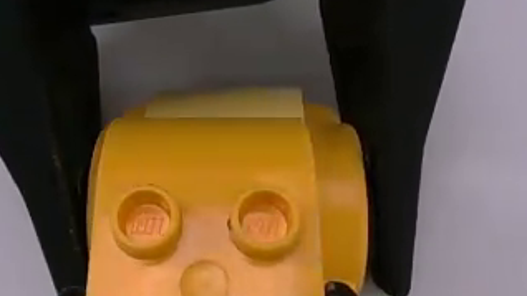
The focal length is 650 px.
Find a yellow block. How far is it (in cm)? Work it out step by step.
Position in the image: (227, 209)
Edges: (88, 278), (321, 291)
Size in pixels = √((321 - 88)² + (291 - 278)²) = 233 px
Real size ≈ 3.2 cm
Depth = focal length × real size / size in pixels = 650 × 3.2 / 233 = 8.9 cm
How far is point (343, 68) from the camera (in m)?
0.144
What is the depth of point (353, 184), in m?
0.113
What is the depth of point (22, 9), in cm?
11.3
